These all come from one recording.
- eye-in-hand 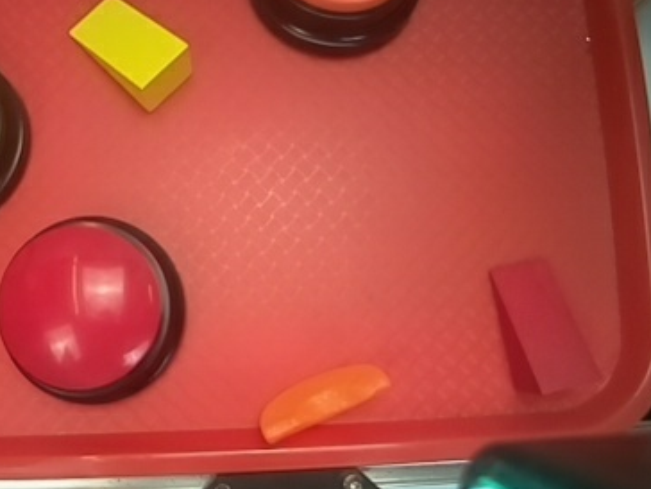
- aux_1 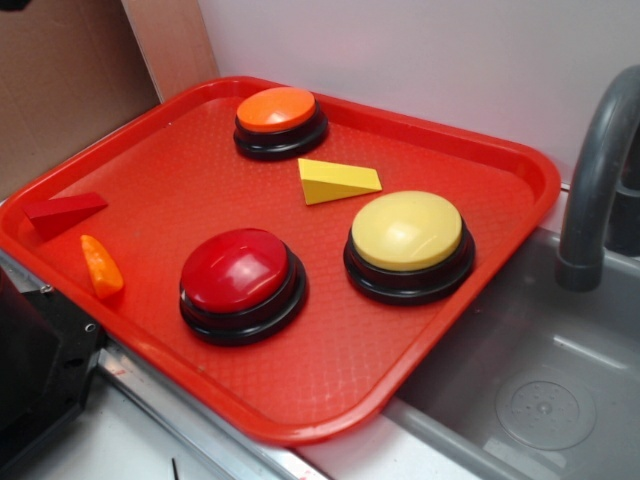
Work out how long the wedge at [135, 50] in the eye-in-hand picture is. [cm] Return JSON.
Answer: {"value_cm": 5.9}
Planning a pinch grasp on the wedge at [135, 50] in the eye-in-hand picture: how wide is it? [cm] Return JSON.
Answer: {"value_cm": 3.5}
